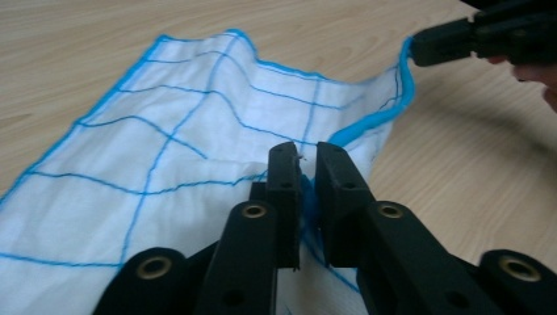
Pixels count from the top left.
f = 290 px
I'm trying to figure out how much farther back the spot at pixel x=510, y=163 is than the spot at pixel x=4, y=133. Any idea? 40 mm.
which one is more distant the spot at pixel x=388, y=34 or the cloth at x=163, y=151 The spot at pixel x=388, y=34.
Who's farther from the camera here, the spot at pixel x=124, y=209 or the spot at pixel x=357, y=75? The spot at pixel x=357, y=75.
In three-dimensional space, how far apart are the cloth at x=163, y=151 and the spot at pixel x=4, y=133? 109 mm.
From the camera's point of view, how much farther is the spot at pixel x=377, y=46 than the spot at pixel x=83, y=37? 53 mm.
What is the distance between the spot at pixel x=83, y=37 and the spot at pixel x=357, y=75, measured point to point? 272 mm.
